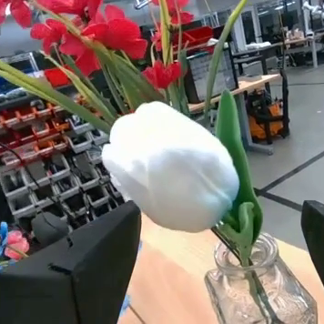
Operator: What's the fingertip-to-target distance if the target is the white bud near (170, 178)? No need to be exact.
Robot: 1 in
